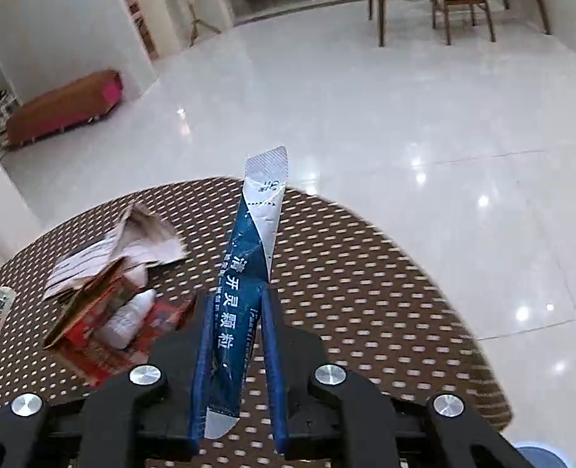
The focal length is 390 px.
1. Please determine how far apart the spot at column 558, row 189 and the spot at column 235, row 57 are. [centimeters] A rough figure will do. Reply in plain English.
I'd say 287 cm.
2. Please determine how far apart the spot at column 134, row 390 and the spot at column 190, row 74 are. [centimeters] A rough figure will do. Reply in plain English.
It's about 354 cm.
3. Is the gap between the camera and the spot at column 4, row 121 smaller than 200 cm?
no
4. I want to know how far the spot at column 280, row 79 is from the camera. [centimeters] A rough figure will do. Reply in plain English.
It's roughly 257 cm from the lens.
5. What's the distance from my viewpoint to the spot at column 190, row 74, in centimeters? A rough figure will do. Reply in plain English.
Roughly 319 cm.
